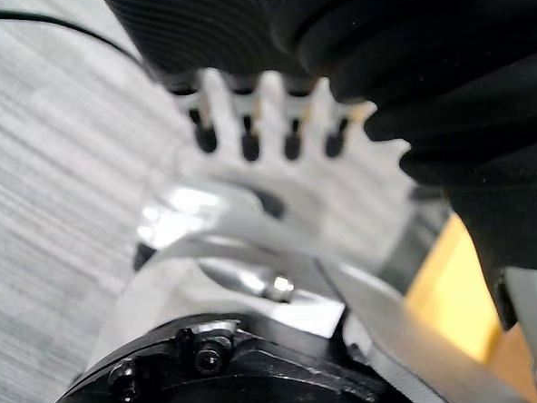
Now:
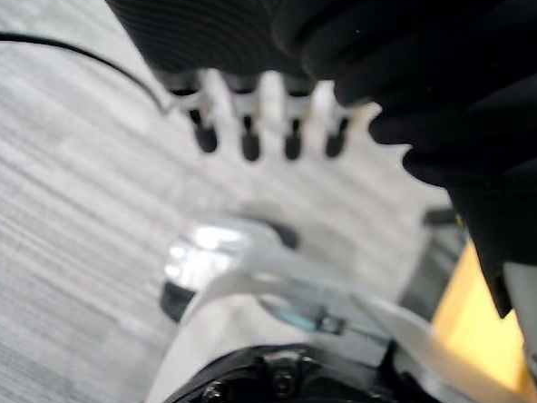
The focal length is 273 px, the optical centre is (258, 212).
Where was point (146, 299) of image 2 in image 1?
[126, 260]
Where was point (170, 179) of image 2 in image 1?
[151, 138]
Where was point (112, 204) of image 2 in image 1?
[89, 162]
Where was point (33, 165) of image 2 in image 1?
[4, 116]
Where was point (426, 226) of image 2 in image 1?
[412, 201]
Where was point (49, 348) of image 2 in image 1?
[27, 304]
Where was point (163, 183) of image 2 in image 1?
[144, 142]
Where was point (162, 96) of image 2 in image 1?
hidden
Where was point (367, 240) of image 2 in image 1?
[352, 212]
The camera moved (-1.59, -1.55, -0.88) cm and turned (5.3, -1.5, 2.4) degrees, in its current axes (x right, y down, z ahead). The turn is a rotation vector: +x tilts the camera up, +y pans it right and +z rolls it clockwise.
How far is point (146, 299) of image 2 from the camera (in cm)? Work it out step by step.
Same point in image 1: (126, 260)
Lens distortion: small
Corrected for the turn = (126, 260) rotated by (-5.3, 1.5, -2.4) degrees = (135, 291)
Shift in x = 135 - 146 = -11 px
Pixels from centre = 135 - 258 = -123 px
Depth = (focal length * move right - pixels from centre * move ahead) / shift = (273 * (-1.59) - (-123) * (-0.88)) / (-11) = (-434.07 - 108.24) / (-11) = -542.31 / (-11) = 49.3 cm
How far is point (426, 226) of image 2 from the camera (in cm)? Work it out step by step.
Same point in image 1: (412, 201)
Lens distortion: small
Corrected for the turn = (412, 201) rotated by (-5.3, 1.5, -2.4) degrees = (421, 220)
Shift in y = 220 - 226 = -6 px, too small to triangulate
Depth ≈ 60.5 cm
